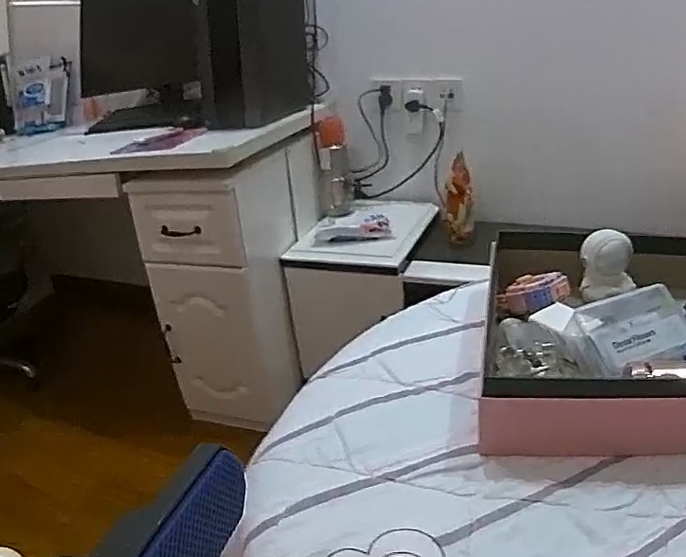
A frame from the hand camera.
Q1. The point at (214, 153) — depth in meters? Answer in a sentence.
A1. From where the picture was taken, the point at (214, 153) is about 1.17 meters away.

Q2. Given the point at (413, 159) and the point at (442, 375), return the one farther from the camera. Answer in a sentence.
A2. Of the pair the point at (413, 159) and the point at (442, 375), the one farther out is the point at (413, 159).

Q3. Taking depth into account, what's the distance between the point at (214, 153) and the point at (508, 36) in meters? Answer in a sentence.
A3. The actual distance between the point at (214, 153) and the point at (508, 36) is close to 0.78 meters.

Q4. Report the point-to-point distance between the point at (413, 159) and the point at (442, 375). Use meters. Answer in a sentence.
A4. The point at (442, 375) lies at a distance from the point at (413, 159) of about 1.21 meters.

Q5. Estimate how far from the lens the point at (343, 237) is. Use meters. Answer in a sentence.
A5. From the lens, the point at (343, 237) is about 1.43 meters away.

